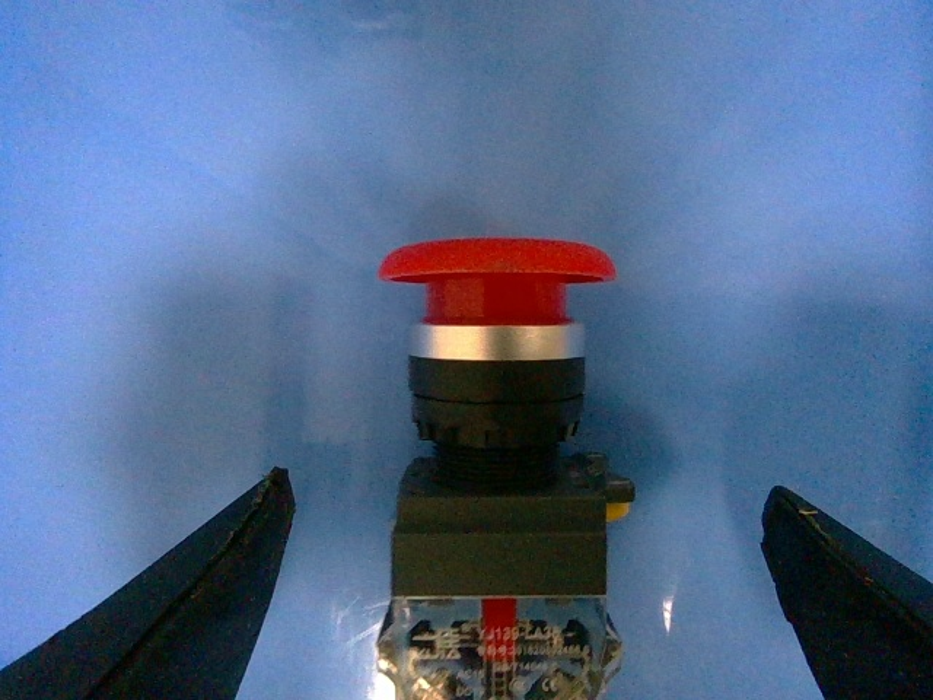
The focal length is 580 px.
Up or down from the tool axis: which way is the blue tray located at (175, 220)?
up

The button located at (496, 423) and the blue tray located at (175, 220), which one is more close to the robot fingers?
the button

